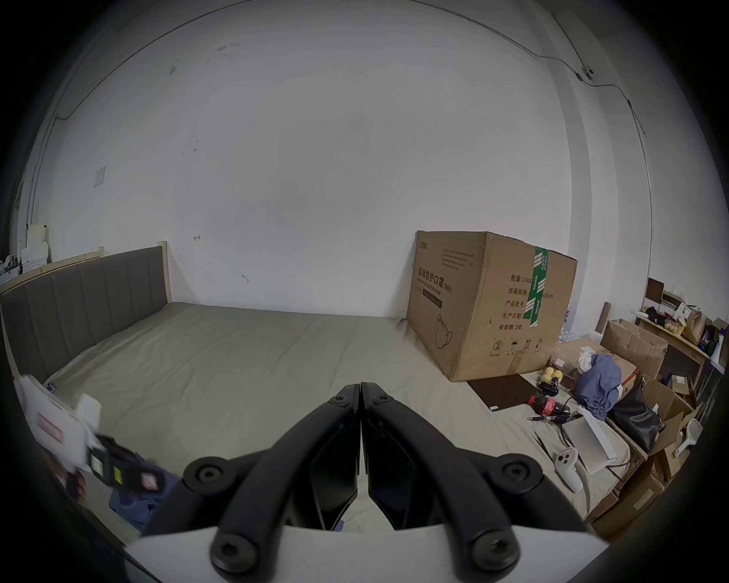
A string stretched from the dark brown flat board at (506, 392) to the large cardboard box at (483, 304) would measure 32.9 cm.
